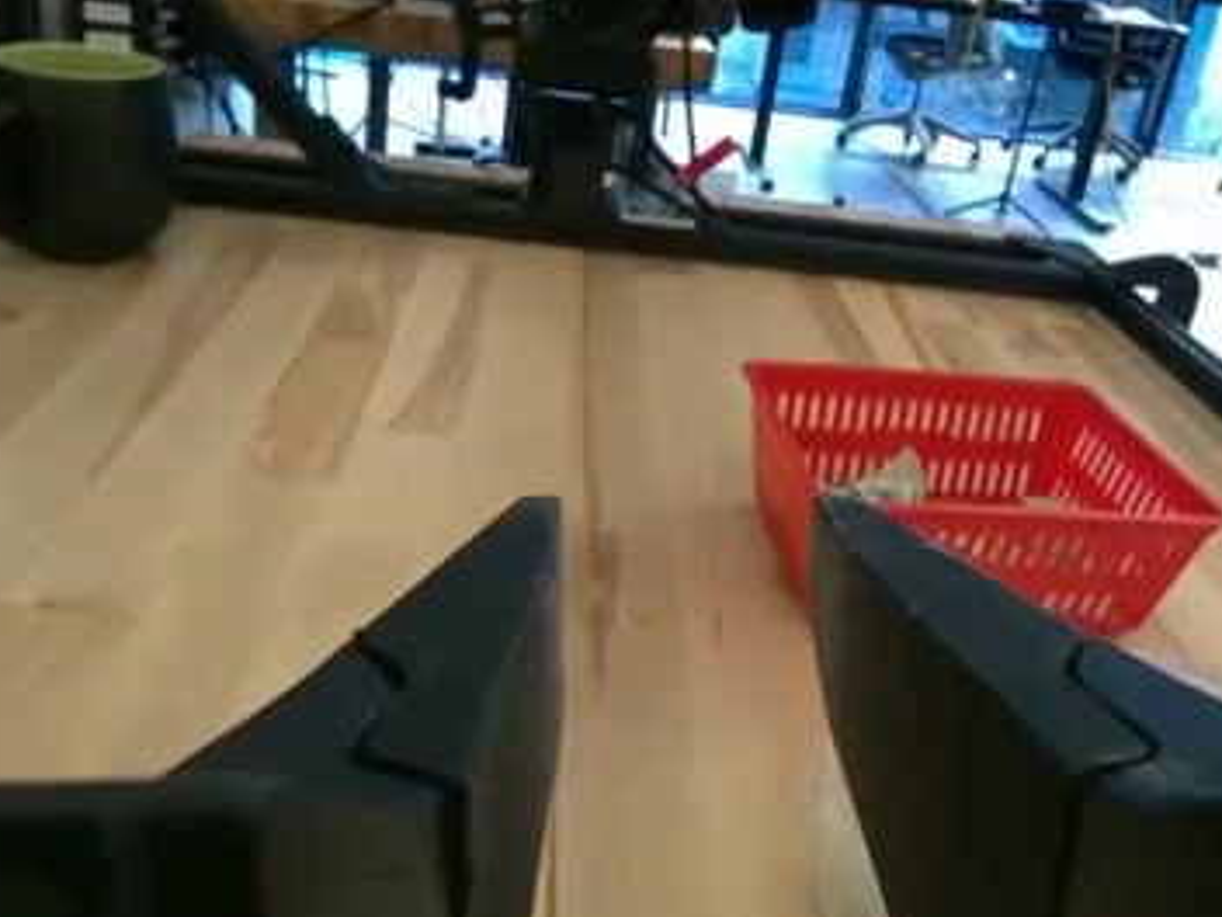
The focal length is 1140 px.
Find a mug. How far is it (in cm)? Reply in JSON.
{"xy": [67, 144], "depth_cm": 57.1}
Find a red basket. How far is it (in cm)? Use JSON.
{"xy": [1077, 557], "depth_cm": 38.2}
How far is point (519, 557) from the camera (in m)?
0.089
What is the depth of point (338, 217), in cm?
74.5
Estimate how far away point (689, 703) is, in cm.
34.8
